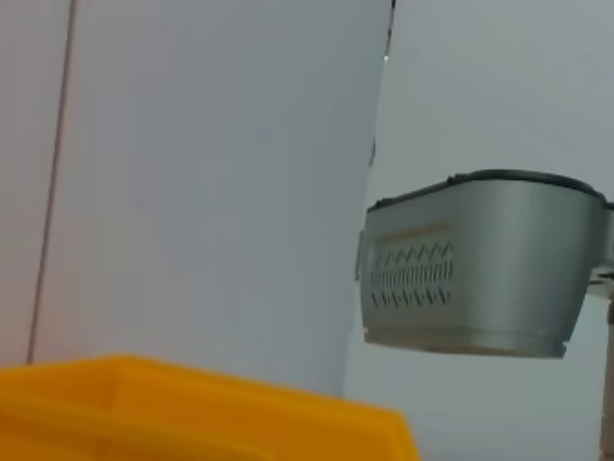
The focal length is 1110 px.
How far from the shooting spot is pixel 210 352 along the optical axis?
30.90 inches

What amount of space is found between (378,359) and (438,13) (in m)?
0.305

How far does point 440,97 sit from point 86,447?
54.0 centimetres

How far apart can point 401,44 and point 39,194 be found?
443mm

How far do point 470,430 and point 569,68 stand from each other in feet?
1.048

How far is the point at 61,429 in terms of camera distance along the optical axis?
511 mm

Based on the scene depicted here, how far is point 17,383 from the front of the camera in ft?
1.903

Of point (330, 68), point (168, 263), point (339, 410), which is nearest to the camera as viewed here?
point (339, 410)

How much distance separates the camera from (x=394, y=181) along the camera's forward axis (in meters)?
0.965

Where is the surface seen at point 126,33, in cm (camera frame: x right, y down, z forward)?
(-10.4, -11.5, 65.7)

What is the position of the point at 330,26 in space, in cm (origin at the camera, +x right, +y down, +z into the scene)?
(1.9, -16.0, 87.1)

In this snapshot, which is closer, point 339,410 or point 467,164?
point 339,410

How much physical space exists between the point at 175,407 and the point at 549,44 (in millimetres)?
479

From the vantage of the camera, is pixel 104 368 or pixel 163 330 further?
pixel 163 330

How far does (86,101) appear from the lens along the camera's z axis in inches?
24.98

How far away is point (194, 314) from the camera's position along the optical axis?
2.491 ft

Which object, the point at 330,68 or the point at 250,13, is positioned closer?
the point at 250,13

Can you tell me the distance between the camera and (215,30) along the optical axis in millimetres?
736

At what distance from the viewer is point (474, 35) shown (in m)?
0.945

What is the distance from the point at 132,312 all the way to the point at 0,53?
0.633 ft

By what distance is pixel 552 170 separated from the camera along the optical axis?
926 millimetres

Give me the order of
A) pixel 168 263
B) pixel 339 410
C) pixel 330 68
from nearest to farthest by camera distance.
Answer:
pixel 339 410 → pixel 168 263 → pixel 330 68

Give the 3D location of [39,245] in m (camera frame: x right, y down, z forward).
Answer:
(-0.145, 0.008, 0.617)
